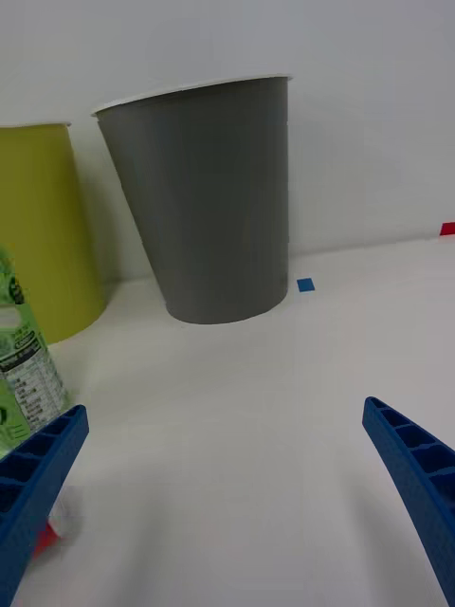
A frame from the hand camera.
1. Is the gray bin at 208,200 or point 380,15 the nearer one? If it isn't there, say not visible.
The gray bin at 208,200
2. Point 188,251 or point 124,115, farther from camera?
Point 188,251
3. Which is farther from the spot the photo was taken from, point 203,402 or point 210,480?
Point 203,402
